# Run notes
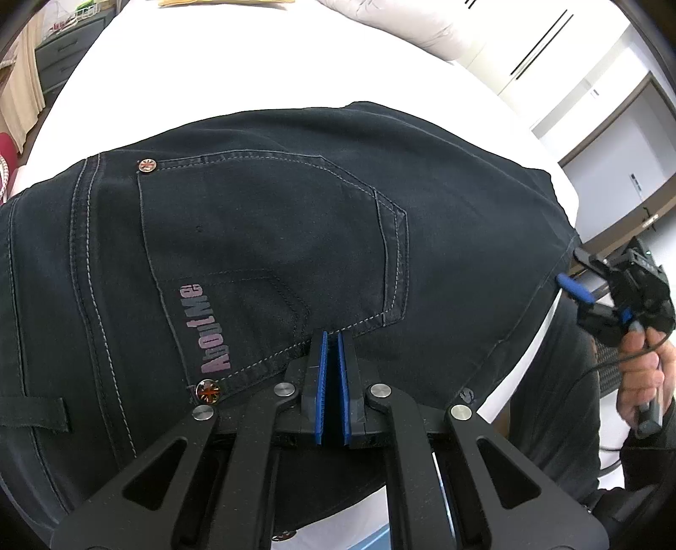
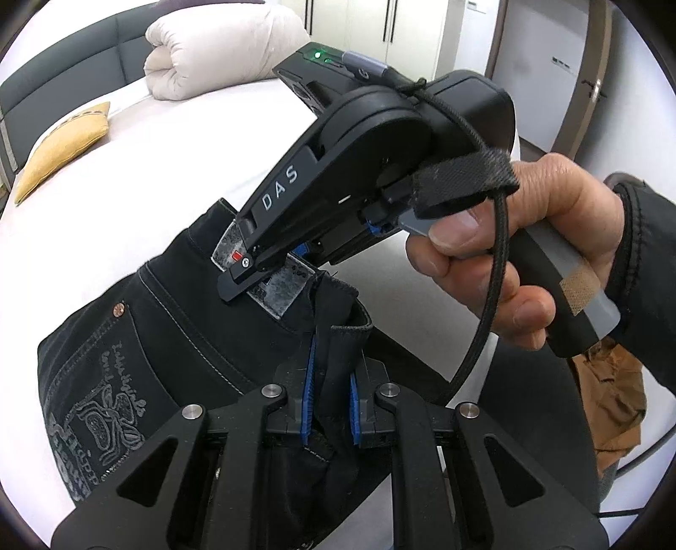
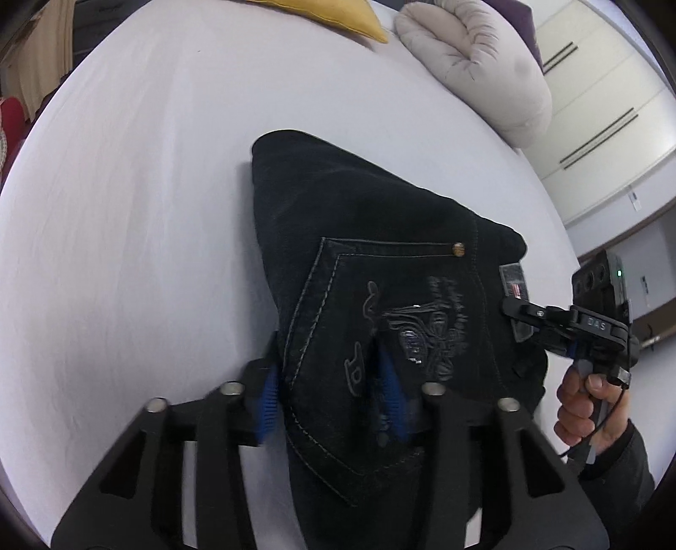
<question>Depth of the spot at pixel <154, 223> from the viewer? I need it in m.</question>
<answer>0.138 meters</answer>
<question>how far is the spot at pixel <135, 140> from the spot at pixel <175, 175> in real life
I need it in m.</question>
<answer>0.061 meters</answer>
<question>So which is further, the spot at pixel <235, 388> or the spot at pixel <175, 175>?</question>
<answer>The spot at pixel <175, 175></answer>
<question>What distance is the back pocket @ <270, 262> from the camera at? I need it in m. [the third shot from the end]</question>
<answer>0.134 meters</answer>
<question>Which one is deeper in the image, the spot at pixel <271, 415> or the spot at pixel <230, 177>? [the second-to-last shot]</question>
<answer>The spot at pixel <230, 177></answer>
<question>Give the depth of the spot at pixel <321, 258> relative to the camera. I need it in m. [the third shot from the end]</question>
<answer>0.143 meters</answer>
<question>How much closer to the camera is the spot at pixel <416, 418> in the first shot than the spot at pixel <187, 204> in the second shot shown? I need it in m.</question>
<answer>0.302 meters</answer>
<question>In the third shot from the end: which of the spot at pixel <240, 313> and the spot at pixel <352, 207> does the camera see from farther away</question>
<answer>The spot at pixel <352, 207></answer>
